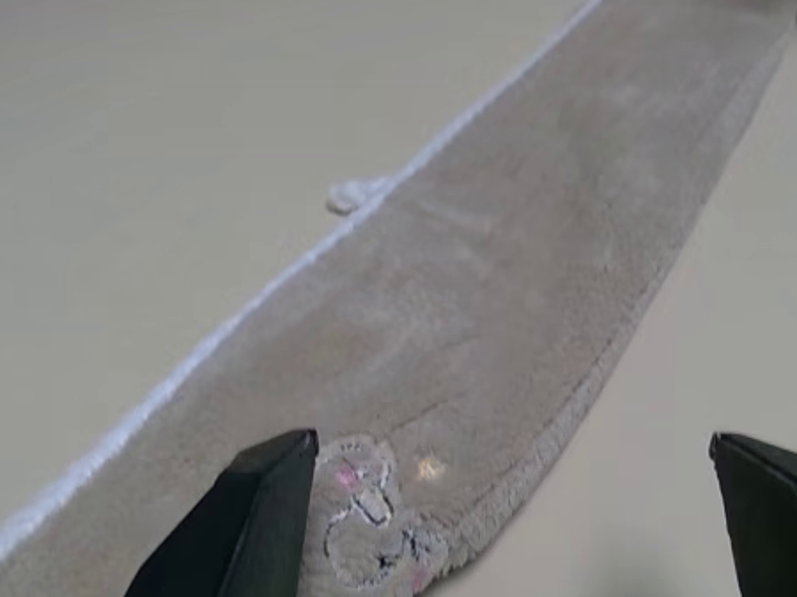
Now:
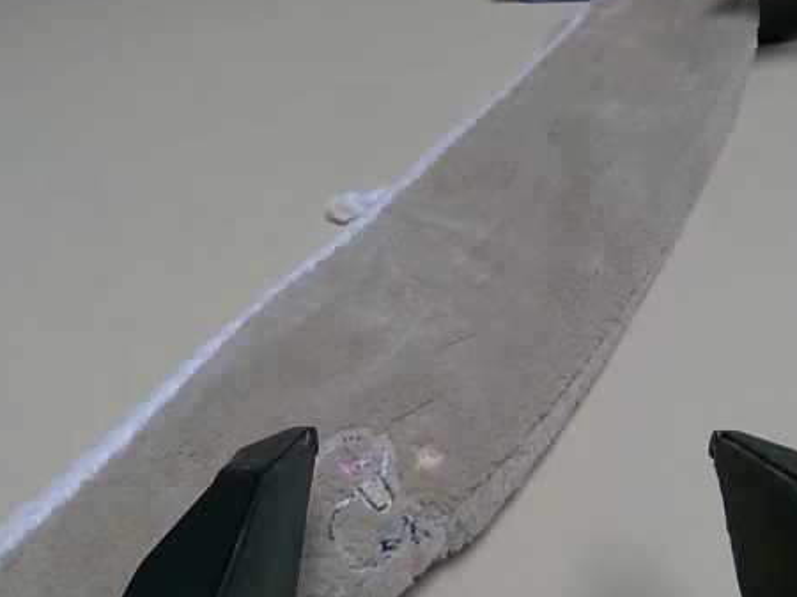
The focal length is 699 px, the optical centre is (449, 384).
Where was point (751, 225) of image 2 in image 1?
[764, 219]
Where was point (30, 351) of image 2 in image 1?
[23, 350]
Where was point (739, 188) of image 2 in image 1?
[751, 179]
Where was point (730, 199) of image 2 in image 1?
[742, 191]
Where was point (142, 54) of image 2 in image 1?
[137, 37]
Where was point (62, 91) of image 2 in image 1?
[56, 76]
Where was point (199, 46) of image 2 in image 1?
[195, 30]
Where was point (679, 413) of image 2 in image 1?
[689, 418]
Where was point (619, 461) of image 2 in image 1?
[627, 469]
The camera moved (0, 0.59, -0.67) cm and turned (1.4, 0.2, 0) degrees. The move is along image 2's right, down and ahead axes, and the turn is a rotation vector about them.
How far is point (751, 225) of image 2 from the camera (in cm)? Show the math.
In image 1: (764, 219)
Lens distortion: small
Corrected for the turn = (764, 219) rotated by (-1.4, -0.2, 0) degrees = (759, 237)
Disparity in y = 237 − 225 = 12 px
Pixels from centre = 237 − 384 = -147 px
Depth = (focal length × move down − pixels from centre × move ahead) / disparity = (699 × 0.59 − (-147) × (-0.67)) / 12 = (412.41 − 98.49) / 12 = 313.92 / 12 = 26.2 cm
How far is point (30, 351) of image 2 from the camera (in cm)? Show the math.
In image 1: (23, 350)
Lens distortion: small
Corrected for the turn = (23, 350) rotated by (-1.4, -0.2, 0) degrees = (20, 367)
Disparity in y = 367 − 351 = 16 px
Pixels from centre = 367 − 384 = -17 px
Depth = (focal length × move down − pixels from centre × move ahead) / disparity = (699 × 0.59 − (-17) × (-0.67)) / 16 = (412.41 − 11.39) / 16 = 401.02 / 16 = 25.1 cm
